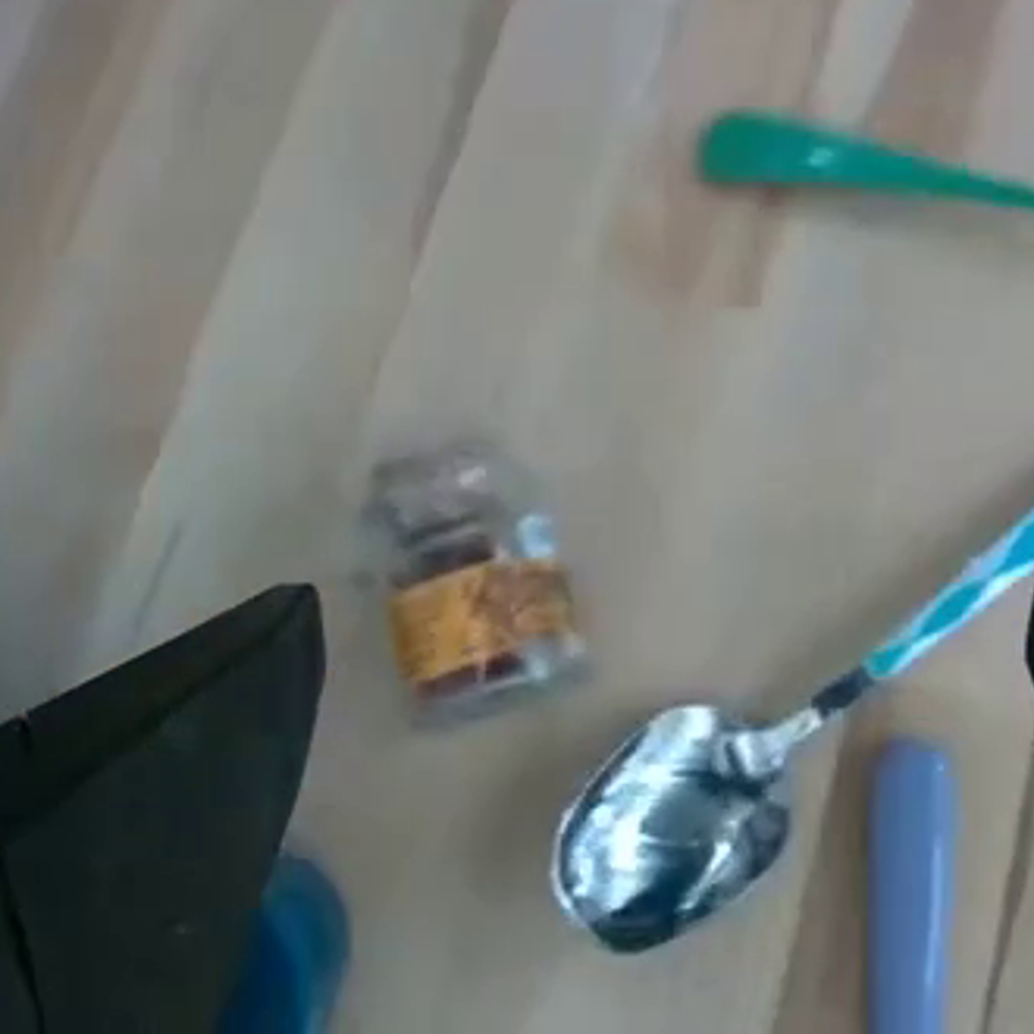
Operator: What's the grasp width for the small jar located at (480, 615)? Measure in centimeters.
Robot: 3.9 centimeters.
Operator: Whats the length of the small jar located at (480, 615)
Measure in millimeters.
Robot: 62 millimeters.
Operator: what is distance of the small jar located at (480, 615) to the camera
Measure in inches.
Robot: 9.0 inches.
